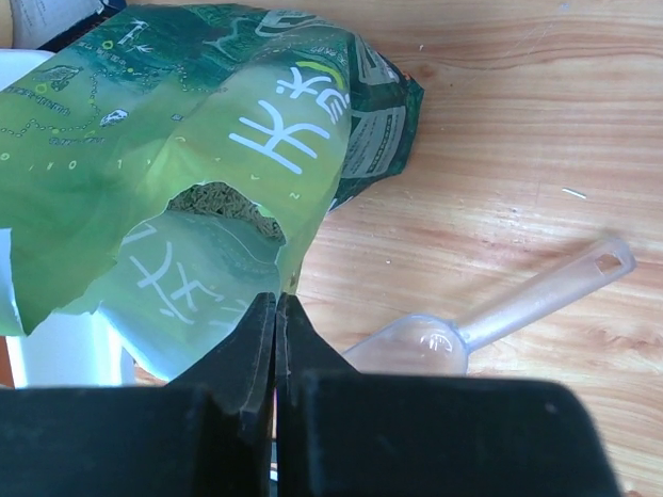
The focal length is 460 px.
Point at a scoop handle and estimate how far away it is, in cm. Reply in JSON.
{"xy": [603, 263], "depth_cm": 29.8}
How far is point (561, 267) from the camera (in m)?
0.309
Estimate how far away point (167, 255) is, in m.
0.163
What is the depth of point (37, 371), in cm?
30.0
